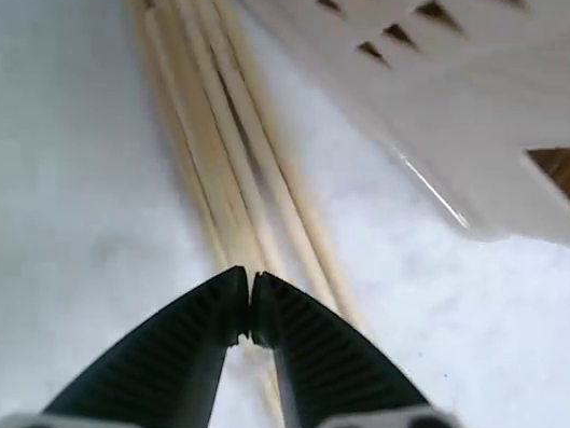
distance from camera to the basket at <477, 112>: 10.5 centimeters
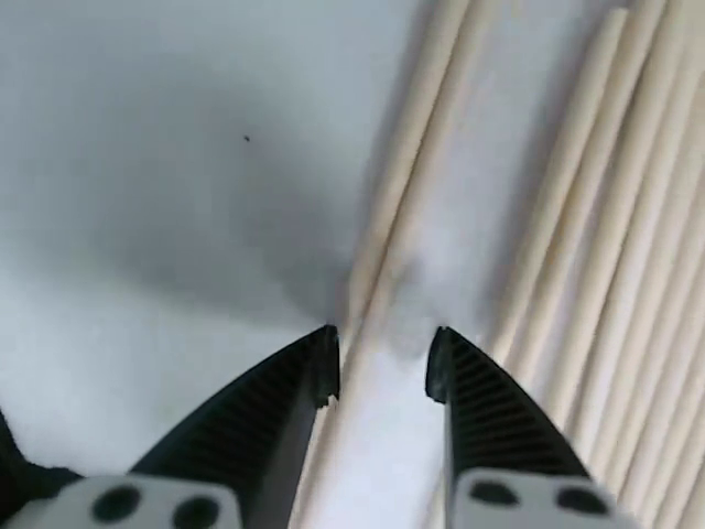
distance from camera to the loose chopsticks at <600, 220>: 13.9 centimeters
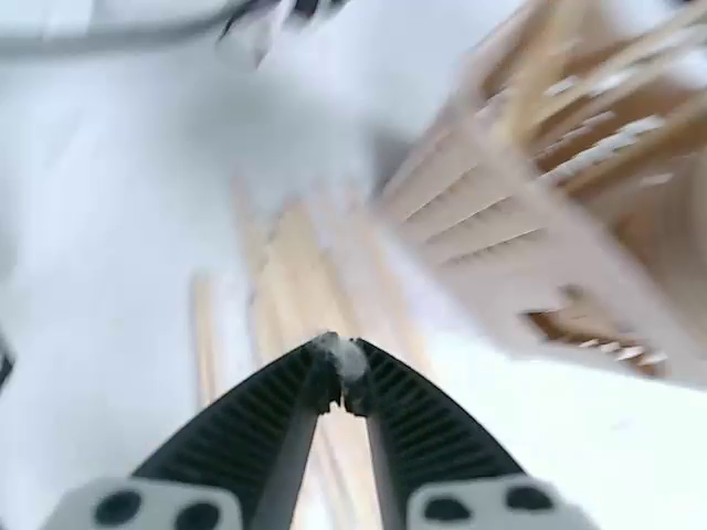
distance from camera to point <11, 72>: 27.2 centimeters
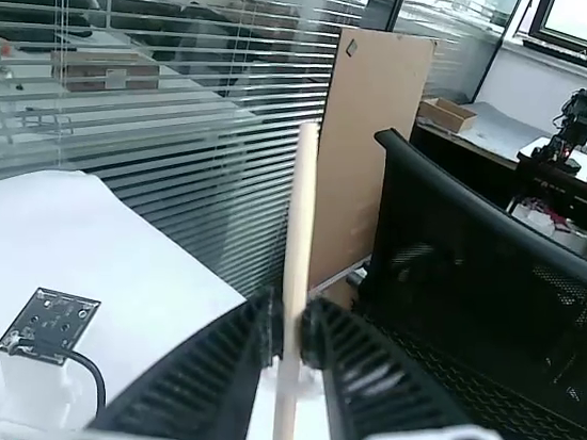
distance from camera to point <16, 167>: 67.4 centimeters
